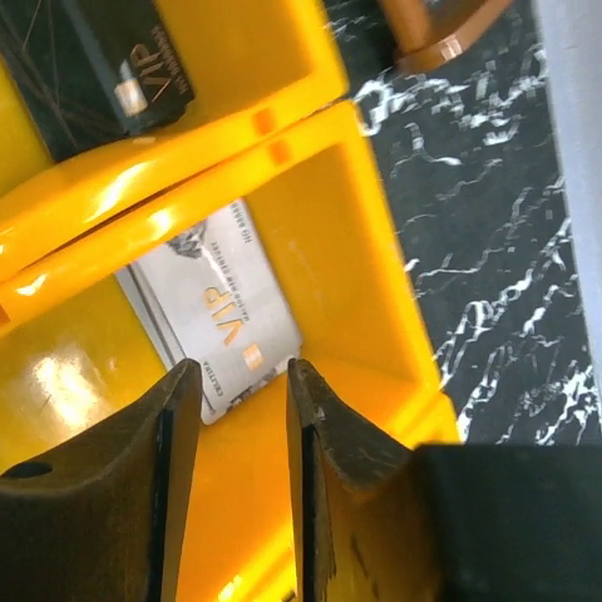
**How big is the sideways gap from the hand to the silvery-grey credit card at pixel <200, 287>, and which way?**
20 millimetres to the left to line up with the silvery-grey credit card at pixel <200, 287>.

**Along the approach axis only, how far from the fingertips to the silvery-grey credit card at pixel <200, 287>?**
Estimated 68 millimetres.

